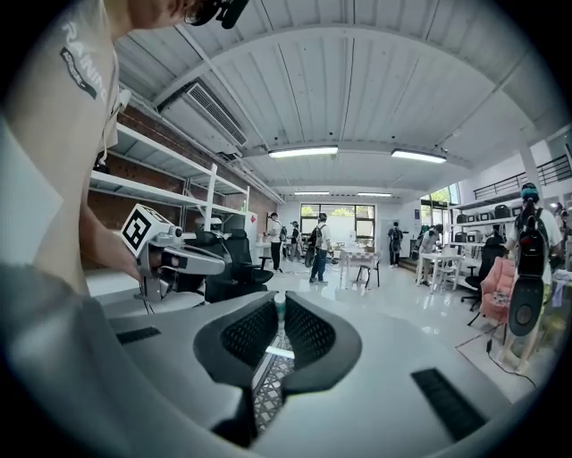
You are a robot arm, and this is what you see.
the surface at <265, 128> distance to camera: 2.08 m
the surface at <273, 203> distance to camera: 5.46 m
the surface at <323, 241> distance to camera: 2.88 m
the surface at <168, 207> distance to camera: 1.61 m
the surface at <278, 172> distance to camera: 3.86 m
